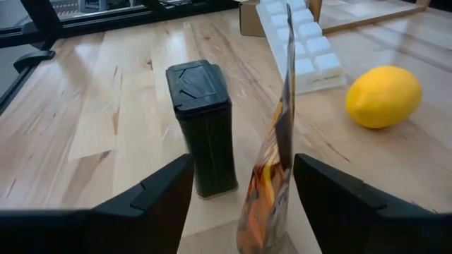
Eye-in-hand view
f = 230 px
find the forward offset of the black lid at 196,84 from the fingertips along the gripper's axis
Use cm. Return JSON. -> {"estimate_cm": 4.0}
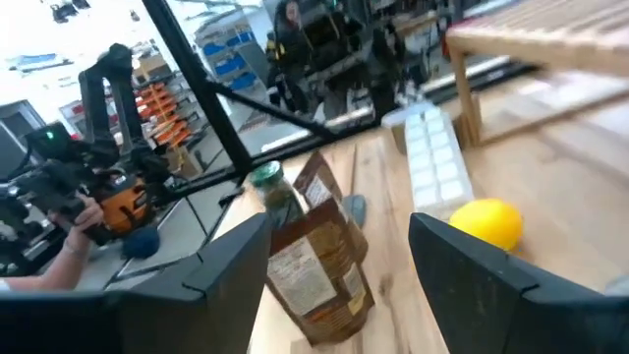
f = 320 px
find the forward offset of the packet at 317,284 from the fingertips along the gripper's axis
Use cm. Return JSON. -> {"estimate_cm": 11.4}
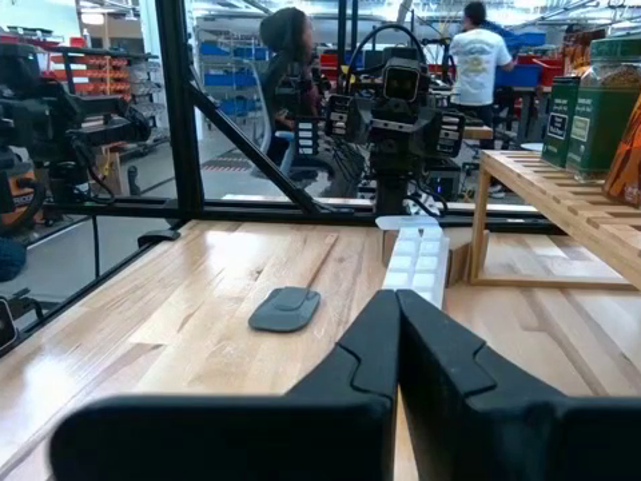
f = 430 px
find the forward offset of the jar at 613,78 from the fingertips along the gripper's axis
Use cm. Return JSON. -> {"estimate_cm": 23.8}
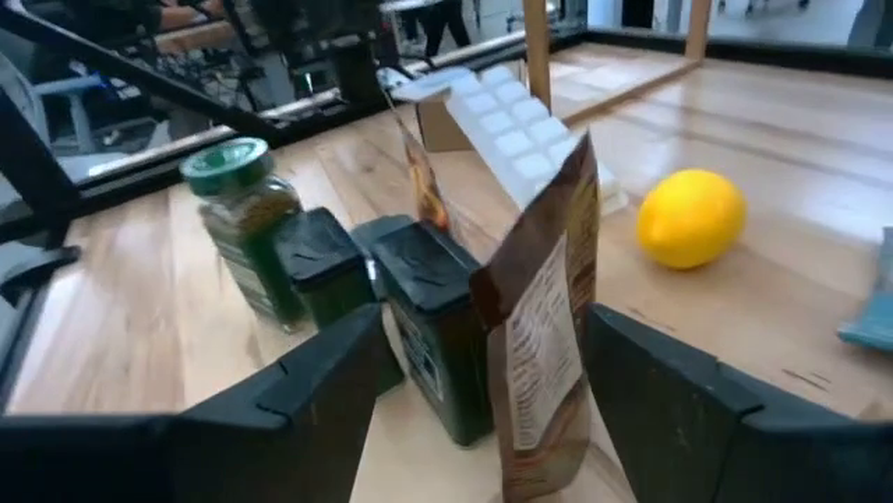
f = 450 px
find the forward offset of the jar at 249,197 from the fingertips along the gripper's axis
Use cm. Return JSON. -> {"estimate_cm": 13.0}
